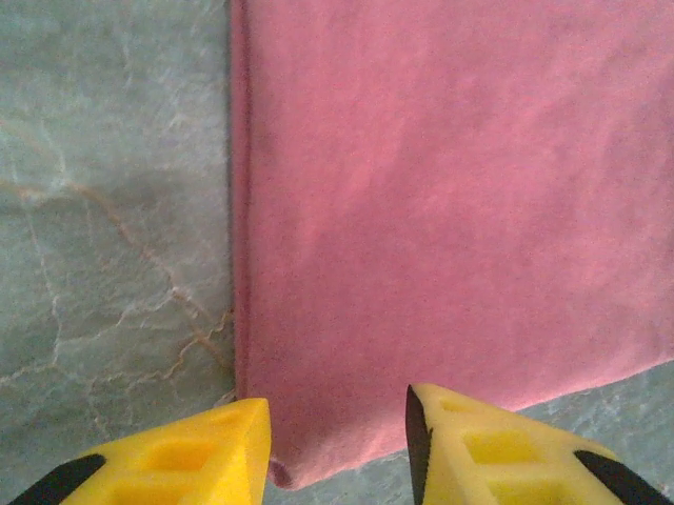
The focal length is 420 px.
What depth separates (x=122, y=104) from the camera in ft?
0.33

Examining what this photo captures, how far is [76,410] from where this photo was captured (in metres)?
0.10

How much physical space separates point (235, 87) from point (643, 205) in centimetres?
19.5

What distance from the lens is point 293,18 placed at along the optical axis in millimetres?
115

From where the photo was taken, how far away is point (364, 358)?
5.00 inches

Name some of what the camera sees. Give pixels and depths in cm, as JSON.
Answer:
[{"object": "maroon t-shirt", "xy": [442, 210], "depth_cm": 14.1}]

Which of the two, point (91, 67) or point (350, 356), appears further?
point (350, 356)

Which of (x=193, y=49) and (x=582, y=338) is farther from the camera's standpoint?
(x=582, y=338)

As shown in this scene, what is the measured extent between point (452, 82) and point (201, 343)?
116mm

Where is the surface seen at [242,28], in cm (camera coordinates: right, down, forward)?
(-2.4, -6.0, 11.0)

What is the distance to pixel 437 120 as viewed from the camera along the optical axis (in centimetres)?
13.9

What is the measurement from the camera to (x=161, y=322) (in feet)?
0.35

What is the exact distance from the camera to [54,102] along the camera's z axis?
0.09 meters

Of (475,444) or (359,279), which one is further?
(359,279)

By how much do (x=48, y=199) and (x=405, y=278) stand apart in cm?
10.0

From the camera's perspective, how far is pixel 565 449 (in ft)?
0.21

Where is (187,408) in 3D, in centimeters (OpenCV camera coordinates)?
(-3.9, 4.2, 11.1)

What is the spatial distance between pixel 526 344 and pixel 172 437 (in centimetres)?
13.5
